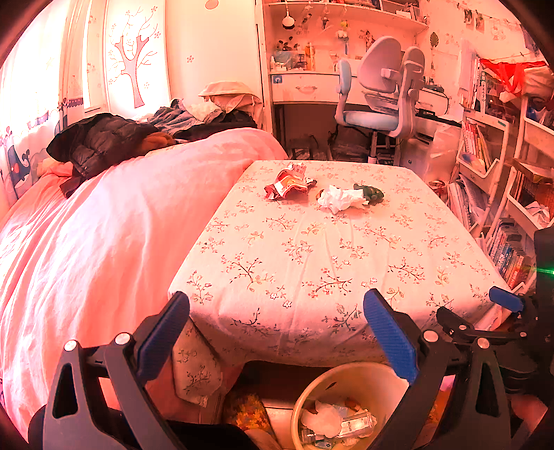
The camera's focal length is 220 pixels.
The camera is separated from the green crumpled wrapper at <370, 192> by 38.5 centimeters.
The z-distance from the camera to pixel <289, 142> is 171.3 centimeters.
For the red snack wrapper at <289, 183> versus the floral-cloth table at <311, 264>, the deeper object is the red snack wrapper.
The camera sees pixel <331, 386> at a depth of 34.6 centimeters.
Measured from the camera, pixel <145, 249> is 26.3 centimeters away.
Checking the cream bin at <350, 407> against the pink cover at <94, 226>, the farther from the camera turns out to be the cream bin.
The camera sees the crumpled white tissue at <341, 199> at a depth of 34.3 centimeters.
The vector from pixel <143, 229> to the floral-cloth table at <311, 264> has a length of 25.7 centimeters.
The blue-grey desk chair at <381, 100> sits 79.9 centimeters from the camera.
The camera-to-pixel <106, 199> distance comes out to 37.6 centimeters.
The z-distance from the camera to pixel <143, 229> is 28.9 centimeters.
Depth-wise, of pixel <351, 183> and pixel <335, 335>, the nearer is pixel <335, 335>.
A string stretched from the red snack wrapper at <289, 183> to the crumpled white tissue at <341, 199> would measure 11.3 centimeters.
